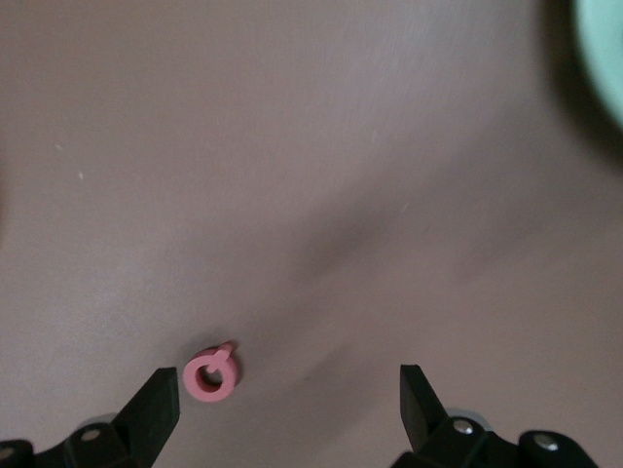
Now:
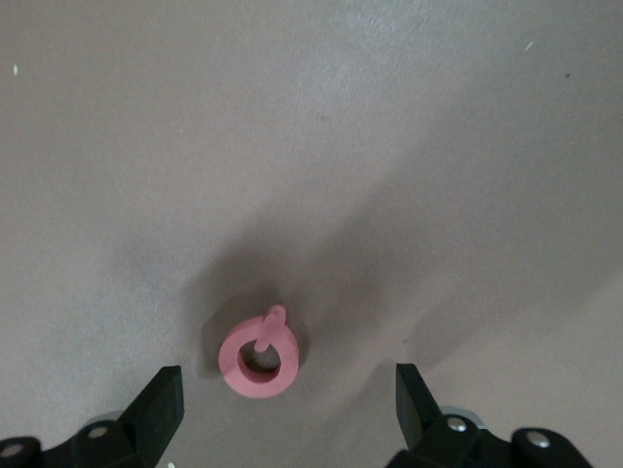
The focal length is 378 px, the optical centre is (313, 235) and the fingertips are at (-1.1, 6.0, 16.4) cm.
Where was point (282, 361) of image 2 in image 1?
[224, 380]
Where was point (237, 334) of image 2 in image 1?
[196, 360]
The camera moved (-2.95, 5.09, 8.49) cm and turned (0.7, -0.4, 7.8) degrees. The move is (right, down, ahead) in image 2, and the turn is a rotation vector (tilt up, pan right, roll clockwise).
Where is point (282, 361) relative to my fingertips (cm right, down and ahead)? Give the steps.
In image 1: (224, 380)
Lens distortion: small
Corrected for the turn = (224, 380) rotated by (-0.7, 0.4, -7.8) degrees = (247, 396)
Parallax in x = 247 - 282 = -35 px
Pixels from centre = 247 - 313 = -66 px
Depth = (focal length * move right - pixels from centre * move ahead) / parallax = (378 * (-2.95) - (-66) * 8.49) / (-35) = (-1115.1 - (-560.34)) / (-35) = -554.76 / (-35) = 15.9 cm
Right of the camera = (x - centre x) * depth / focal length = (282 - 313) * 15.9 / 378 = -1.3 cm
Down from the camera = (y - centre y) * depth / focal length = (361 - 235) * 15.9 / 378 = 5.3 cm
From the fingertips = (right, down, depth) - fingertips = (-1.3, 5.3, 15.9) - (-1.1, 6.0, 16.4) = (-0.2, -0.7, -0.5) cm
Would the fingertips close on that exact spot? yes
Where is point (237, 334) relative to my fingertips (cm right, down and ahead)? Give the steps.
In image 1: (196, 360)
Lens distortion: small
Corrected for the turn = (196, 360) rotated by (-0.7, 0.4, -7.8) degrees = (217, 379)
Parallax in y = 379 - 334 = 45 px
Pixels from centre = 379 - 235 = 144 px
Depth = (focal length * move down - pixels from centre * move ahead) / parallax = (378 * 5.09 - 144 * 8.49) / 45 = (1924.02 - 1222.56) / 45 = 701.46 / 45 = 15.6 cm
Right of the camera = (x - centre x) * depth / focal length = (237 - 313) * 15.6 / 378 = -3.1 cm
Down from the camera = (y - centre y) * depth / focal length = (334 - 235) * 15.6 / 378 = 4.1 cm
From the fingertips = (right, down, depth) - fingertips = (-3.1, 4.1, 15.6) - (-1.1, 6.0, 16.4) = (-2.0, -1.9, -0.8) cm
Would the fingertips close on that exact spot? no
